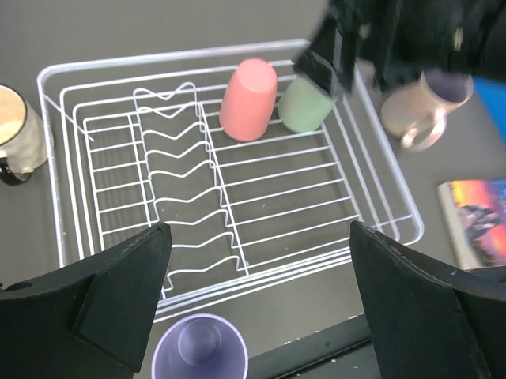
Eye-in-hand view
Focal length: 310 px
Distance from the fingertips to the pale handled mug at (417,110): forty-four centimetres.
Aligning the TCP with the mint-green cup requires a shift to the right.
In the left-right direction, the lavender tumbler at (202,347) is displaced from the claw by seven centimetres left.
